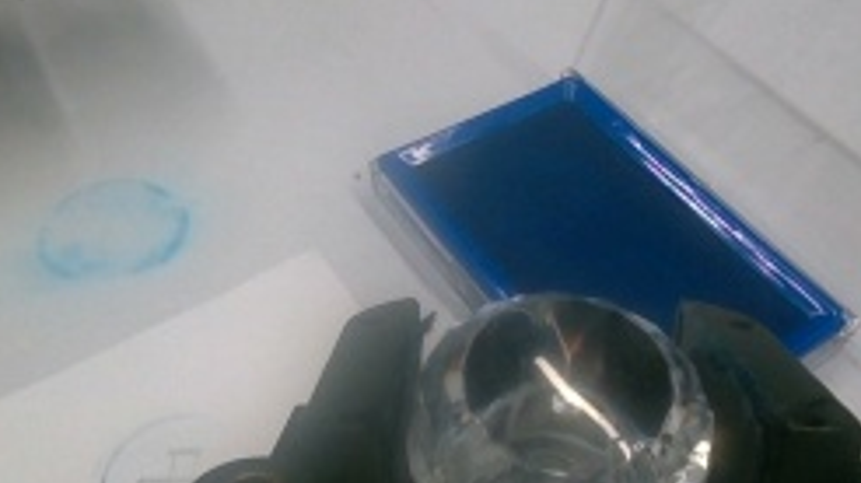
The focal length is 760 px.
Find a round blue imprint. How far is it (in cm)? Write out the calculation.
Pixel: (113, 232)
Endpoints: (41, 234), (188, 221)
Span in pixels = sqrt((188 - 41)^2 + (234 - 221)^2) = 148 px
True span: about 4.8 cm
Distance from the camera = focal length * true span / span in pixels = 760 * 4.8 / 148 = 24.6 cm
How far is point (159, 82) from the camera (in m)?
0.296
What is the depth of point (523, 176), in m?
0.252
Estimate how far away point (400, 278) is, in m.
0.245
